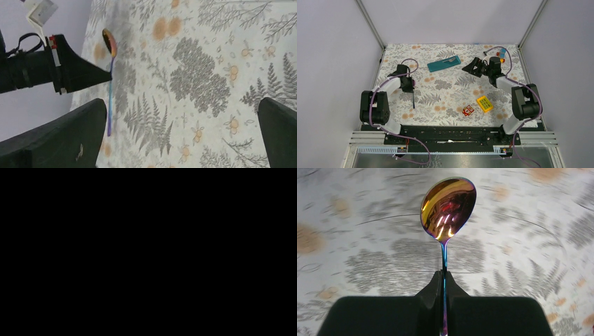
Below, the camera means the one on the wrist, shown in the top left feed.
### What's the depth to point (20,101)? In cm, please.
81.5

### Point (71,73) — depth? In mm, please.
477

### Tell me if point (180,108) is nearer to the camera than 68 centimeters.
yes

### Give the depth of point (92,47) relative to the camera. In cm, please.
71.2

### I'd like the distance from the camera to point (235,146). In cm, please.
28.6

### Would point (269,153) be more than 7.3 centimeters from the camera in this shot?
yes

